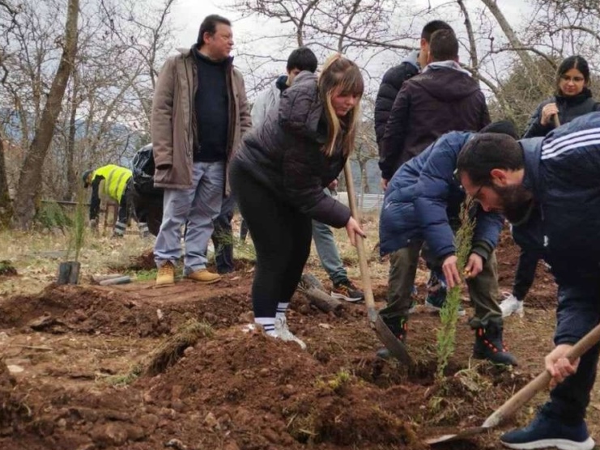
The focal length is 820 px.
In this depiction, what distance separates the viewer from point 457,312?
378 centimetres

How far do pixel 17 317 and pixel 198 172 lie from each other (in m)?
1.58

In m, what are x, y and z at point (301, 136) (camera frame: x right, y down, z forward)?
(0.01, -0.43, 3.92)

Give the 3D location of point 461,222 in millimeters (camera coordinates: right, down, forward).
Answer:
(861, -11, 4321)

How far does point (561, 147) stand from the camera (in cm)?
266

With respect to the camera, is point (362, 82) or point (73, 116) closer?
point (362, 82)

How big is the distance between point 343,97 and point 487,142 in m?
1.20

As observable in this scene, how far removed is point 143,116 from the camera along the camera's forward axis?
91.2 ft

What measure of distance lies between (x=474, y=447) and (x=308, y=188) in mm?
1458

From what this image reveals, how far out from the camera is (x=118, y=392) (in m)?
3.23

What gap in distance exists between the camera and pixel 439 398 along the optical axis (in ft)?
11.8

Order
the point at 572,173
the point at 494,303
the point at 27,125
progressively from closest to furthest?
the point at 572,173
the point at 494,303
the point at 27,125

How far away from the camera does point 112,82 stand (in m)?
23.8

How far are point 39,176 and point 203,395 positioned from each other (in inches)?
440

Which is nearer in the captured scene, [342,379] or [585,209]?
[585,209]

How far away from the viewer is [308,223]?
14.4ft

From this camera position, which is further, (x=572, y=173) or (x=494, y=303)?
(x=494, y=303)

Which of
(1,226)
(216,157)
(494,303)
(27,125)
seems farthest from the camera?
(27,125)

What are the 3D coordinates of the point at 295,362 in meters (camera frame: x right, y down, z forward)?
(-0.02, 0.61, 3.66)

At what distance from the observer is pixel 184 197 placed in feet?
19.7

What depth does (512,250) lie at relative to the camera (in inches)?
353

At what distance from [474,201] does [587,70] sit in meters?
1.75

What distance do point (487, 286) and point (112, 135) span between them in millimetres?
25881
